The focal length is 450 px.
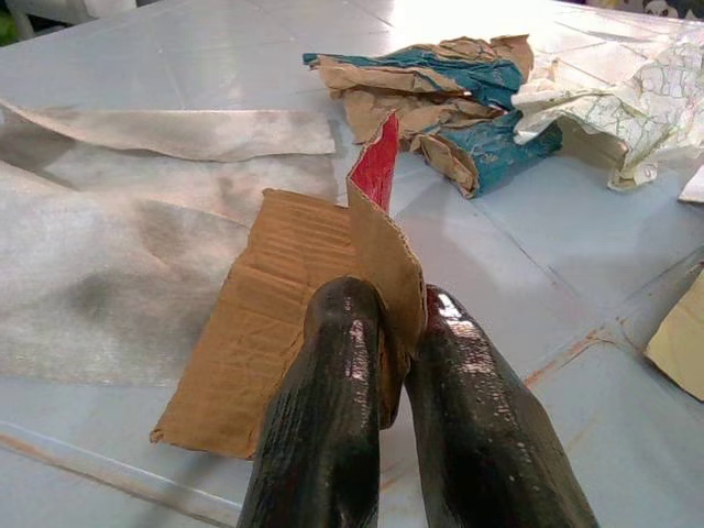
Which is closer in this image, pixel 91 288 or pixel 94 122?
pixel 91 288

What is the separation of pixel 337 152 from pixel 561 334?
13.9 centimetres

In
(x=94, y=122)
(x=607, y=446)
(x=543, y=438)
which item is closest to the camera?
(x=543, y=438)

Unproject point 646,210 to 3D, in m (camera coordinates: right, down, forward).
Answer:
(0.139, -0.024, 0.210)

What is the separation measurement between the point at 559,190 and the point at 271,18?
33.7 cm

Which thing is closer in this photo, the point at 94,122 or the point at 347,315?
the point at 347,315

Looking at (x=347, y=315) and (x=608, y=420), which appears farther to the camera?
(x=608, y=420)

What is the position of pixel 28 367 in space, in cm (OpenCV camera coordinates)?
(-8.9, 2.9, 12.1)

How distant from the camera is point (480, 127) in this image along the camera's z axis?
0.226 metres

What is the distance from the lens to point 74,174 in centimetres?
18.0

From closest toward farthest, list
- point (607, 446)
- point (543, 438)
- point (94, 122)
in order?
point (543, 438)
point (607, 446)
point (94, 122)

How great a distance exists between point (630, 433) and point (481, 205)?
0.112 metres

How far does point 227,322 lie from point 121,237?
5.2 cm

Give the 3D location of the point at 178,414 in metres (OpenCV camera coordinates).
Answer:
(-0.045, 0.040, 0.115)

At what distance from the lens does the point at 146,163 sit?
19.5cm

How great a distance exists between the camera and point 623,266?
0.179m

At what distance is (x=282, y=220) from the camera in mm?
166

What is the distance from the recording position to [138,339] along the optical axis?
0.128 m

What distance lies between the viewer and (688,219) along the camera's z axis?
20.5 centimetres

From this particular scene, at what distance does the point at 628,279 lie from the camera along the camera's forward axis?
0.174m

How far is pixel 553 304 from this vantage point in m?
0.161

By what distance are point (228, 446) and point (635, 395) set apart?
0.120m

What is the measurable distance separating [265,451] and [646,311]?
15.5 centimetres
